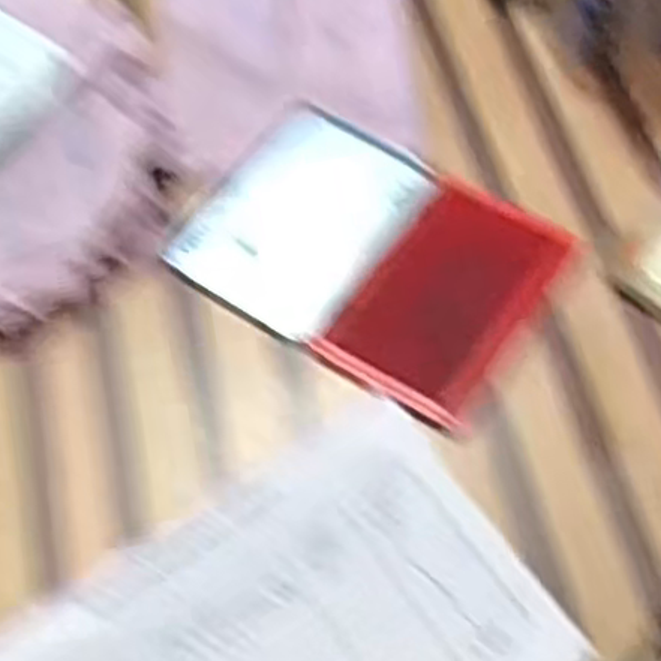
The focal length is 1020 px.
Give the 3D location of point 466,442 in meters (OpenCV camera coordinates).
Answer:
(0.060, 0.050, 0.444)

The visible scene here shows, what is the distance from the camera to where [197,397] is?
0.46 metres

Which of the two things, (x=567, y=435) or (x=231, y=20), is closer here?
(x=567, y=435)

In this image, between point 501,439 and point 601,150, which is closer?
point 501,439

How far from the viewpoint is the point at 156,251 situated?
1.634 ft

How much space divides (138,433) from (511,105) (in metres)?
0.26

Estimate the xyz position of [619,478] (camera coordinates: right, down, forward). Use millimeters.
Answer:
(125, 64, 431)

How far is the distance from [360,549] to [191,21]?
1.060ft

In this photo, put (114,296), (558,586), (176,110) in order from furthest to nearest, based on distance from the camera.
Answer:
(176,110) → (114,296) → (558,586)

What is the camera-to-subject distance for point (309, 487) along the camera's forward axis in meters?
0.43

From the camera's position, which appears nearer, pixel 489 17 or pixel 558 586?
pixel 558 586

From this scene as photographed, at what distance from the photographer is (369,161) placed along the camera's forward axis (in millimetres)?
527

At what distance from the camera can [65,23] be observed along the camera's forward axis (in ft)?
1.71

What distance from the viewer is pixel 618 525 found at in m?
0.42

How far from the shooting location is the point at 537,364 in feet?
1.51

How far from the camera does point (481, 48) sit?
572mm

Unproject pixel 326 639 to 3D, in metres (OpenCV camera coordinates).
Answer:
(-0.002, 0.121, 0.390)

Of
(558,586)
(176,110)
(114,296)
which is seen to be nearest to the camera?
(558,586)

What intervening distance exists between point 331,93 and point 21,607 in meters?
0.30

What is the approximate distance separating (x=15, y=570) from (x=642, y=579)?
0.26m

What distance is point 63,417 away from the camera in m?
0.46

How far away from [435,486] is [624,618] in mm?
92

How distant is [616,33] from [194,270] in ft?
0.86
